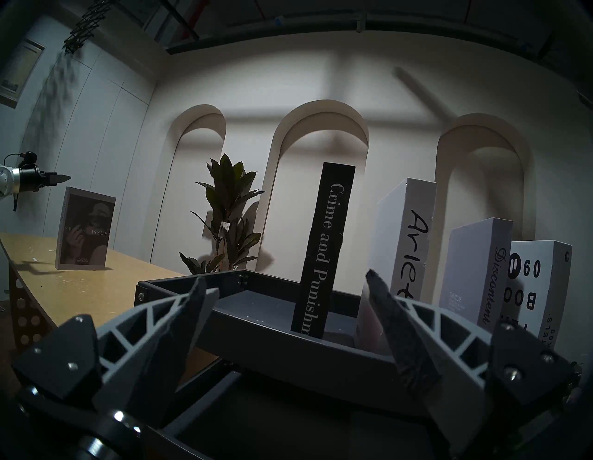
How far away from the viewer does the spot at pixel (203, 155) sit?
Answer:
Approx. 231 cm
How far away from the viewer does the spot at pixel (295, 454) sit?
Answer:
Approx. 23 cm
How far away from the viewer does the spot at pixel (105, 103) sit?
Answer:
Approx. 188 cm
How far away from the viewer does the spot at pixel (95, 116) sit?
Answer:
Approx. 182 cm
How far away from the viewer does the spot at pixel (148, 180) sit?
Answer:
Approx. 226 cm
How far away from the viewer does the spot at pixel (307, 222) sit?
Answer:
Approx. 192 cm
